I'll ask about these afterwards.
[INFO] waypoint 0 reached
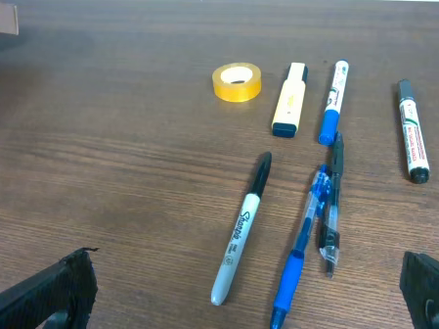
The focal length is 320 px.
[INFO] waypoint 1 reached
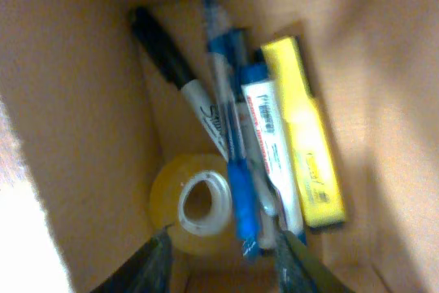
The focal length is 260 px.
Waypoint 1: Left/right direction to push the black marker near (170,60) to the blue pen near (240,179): right.
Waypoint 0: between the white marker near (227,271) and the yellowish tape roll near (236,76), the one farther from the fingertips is the yellowish tape roll.
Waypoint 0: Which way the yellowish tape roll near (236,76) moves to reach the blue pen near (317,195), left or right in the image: right.
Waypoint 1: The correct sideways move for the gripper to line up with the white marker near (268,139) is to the right.
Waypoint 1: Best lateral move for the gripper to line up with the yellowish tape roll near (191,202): left.
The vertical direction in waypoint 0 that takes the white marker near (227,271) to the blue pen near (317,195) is up.
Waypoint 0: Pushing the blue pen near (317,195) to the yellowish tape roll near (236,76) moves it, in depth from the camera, farther
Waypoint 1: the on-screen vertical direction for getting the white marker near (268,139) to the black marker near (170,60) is up
